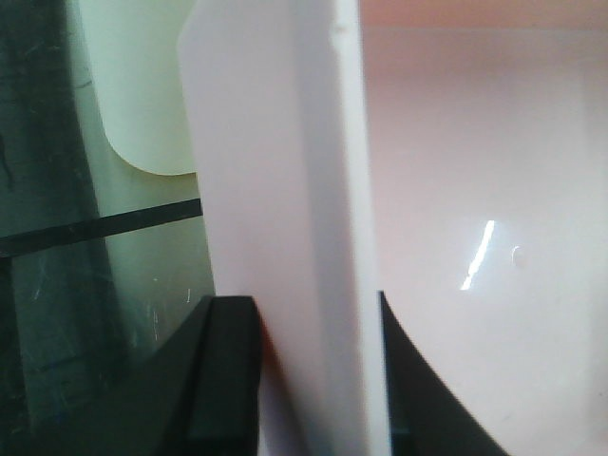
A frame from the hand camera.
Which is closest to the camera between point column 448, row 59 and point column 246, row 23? Point column 246, row 23.
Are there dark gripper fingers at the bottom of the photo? Yes, two dark gripper fingers show at the bottom.
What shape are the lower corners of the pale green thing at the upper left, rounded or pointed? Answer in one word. Rounded
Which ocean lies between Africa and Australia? The Indian Ocean lies between Africa and Australia.
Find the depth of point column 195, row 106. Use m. 0.148 metres.
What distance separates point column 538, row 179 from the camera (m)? 0.229 metres.
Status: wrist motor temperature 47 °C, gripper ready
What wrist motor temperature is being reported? The wrist motor temperature is 47 °C.
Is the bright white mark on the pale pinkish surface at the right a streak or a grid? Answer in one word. Streak
